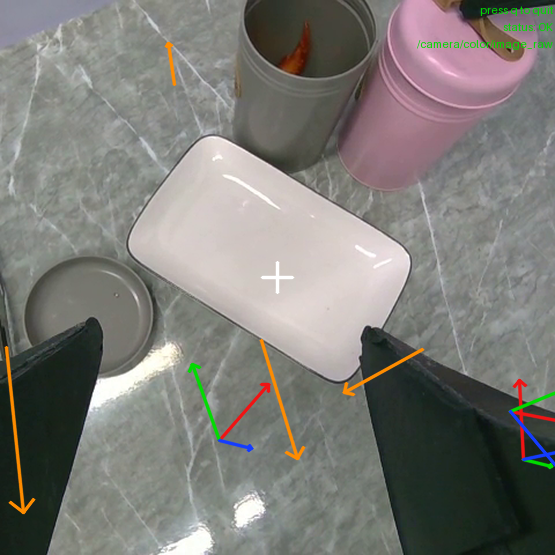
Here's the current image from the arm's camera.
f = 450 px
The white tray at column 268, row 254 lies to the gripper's right.
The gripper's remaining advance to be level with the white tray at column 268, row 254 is 22.7 centimetres.
